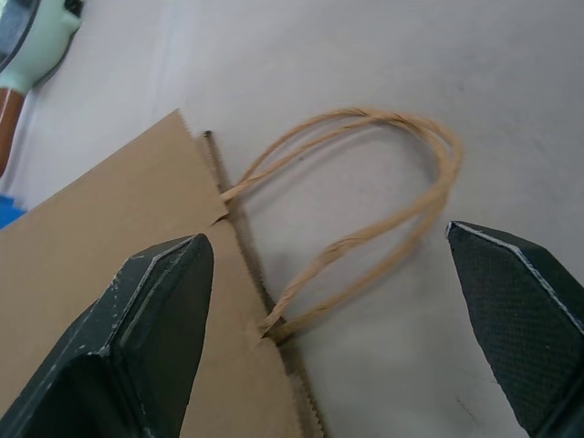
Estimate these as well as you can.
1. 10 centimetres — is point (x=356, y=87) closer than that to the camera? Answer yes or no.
No.
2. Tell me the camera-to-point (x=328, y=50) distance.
Around 17.1 centimetres.
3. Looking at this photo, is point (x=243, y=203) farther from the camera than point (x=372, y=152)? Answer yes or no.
Yes.
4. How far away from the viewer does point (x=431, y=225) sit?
Around 11.7 centimetres.
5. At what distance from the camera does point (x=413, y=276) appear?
Around 11.5 centimetres.
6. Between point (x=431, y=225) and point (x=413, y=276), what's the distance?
Around 1.7 centimetres.
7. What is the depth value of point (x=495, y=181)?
Around 11.3 centimetres.
